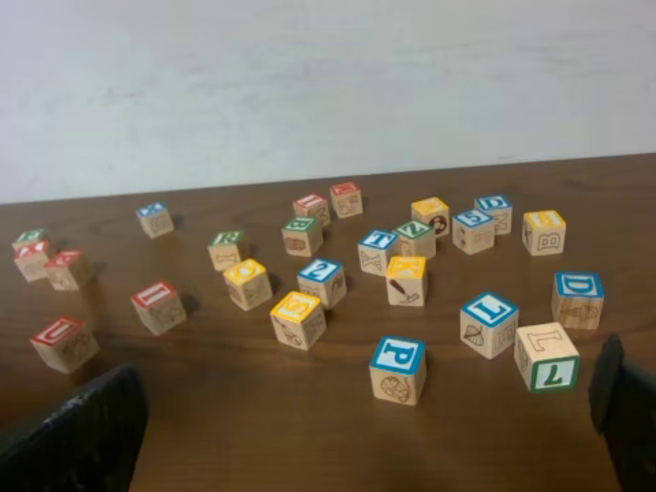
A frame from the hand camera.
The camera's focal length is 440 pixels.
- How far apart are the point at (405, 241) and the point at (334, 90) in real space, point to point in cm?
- approximately 26.5 centimeters
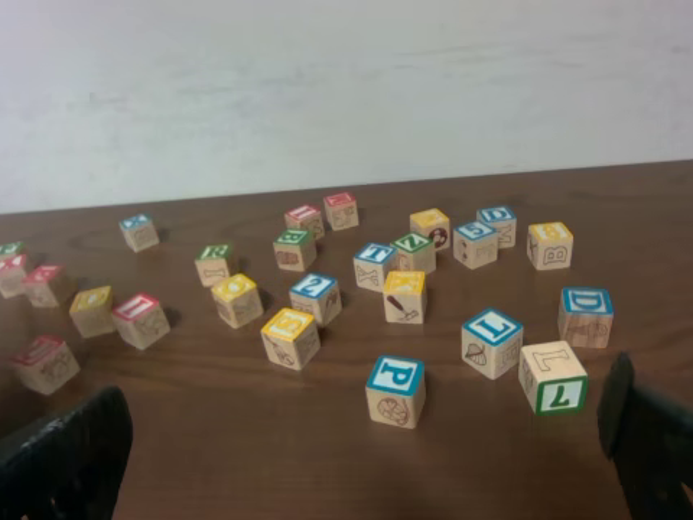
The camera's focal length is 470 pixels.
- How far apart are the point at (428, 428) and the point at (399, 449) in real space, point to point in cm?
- approximately 2.3 centimeters
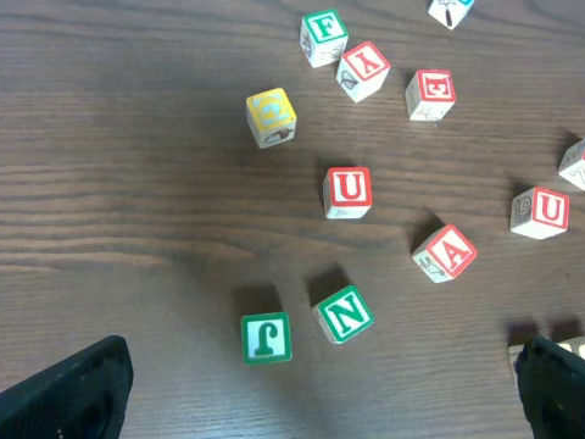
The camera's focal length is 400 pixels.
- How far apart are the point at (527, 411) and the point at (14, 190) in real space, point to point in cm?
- approximately 33.9 centimeters
